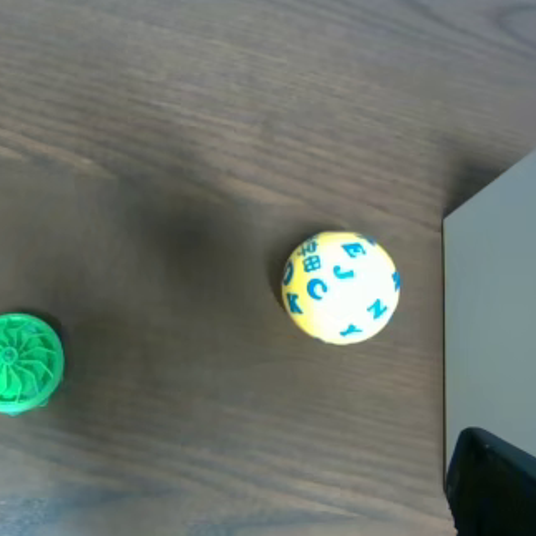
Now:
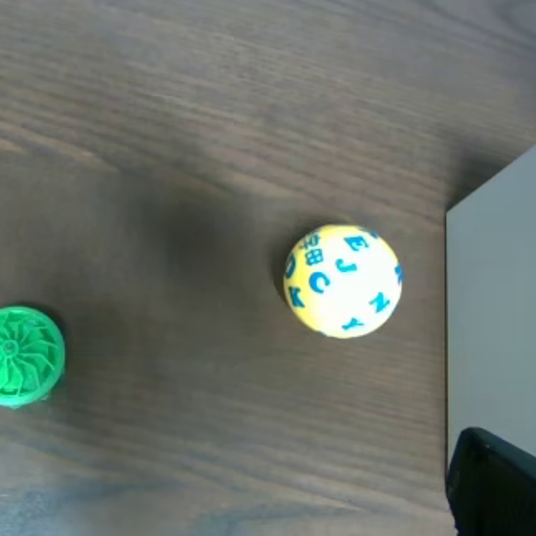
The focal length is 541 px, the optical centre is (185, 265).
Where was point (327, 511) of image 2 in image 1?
[326, 518]
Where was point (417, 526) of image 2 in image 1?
[415, 533]
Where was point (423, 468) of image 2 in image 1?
[422, 475]
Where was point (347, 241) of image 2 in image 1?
[345, 248]
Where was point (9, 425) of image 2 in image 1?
[7, 432]
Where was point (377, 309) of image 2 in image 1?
[375, 315]
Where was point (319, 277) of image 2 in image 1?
[317, 284]
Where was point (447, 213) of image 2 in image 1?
[444, 219]
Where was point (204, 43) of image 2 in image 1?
[203, 51]
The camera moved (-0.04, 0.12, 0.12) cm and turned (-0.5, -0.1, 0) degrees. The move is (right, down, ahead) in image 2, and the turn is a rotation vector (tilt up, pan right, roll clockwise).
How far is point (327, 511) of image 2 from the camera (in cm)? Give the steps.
Same point in image 1: (326, 518)
Lens distortion: small
Without the rotation = (326, 518) rotated by (0.5, 0.1, 0) degrees = (326, 512)
Parallax in x = 326 - 327 = -1 px, too small to triangulate
Estimated depth ≈ 29.8 cm
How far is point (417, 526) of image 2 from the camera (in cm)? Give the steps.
Same point in image 1: (415, 533)
Lens distortion: small
Without the rotation = (415, 533) rotated by (0.5, 0.1, 0) degrees = (415, 527)
Parallax in x = 415 - 417 = -2 px, too small to triangulate
Estimated depth ≈ 30.3 cm
